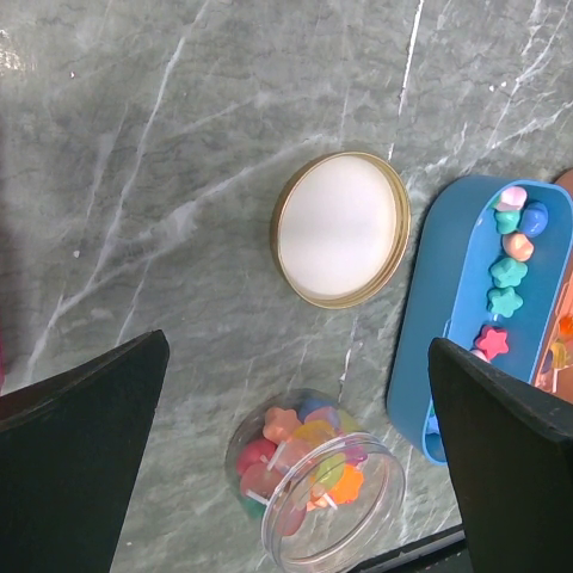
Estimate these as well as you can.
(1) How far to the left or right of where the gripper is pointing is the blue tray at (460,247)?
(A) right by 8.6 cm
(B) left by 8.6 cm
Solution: A
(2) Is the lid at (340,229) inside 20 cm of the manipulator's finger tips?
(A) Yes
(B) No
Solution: A
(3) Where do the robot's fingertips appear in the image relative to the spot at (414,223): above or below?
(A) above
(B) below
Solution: B
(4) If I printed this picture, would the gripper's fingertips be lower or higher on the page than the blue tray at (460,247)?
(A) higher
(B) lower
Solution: B
